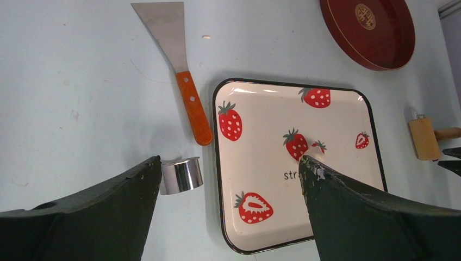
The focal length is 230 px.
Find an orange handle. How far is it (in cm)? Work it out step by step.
Pixel: (191, 99)
Endpoints: (182, 72), (206, 145)
Apparent size = sqrt((206 - 182)^2 + (145 - 72)^2) = 77 px
Real size ≈ 11.7 cm
Distance from the camera = focal length * real size / apparent size = 230 * 11.7 / 77 = 34.9 cm
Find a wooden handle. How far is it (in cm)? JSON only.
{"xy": [450, 133], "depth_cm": 55.2}
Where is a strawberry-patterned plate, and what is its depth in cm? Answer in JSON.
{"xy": [282, 122], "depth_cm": 41.4}
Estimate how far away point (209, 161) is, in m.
0.351
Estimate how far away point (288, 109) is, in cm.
42.5
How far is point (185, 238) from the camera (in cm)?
31.6
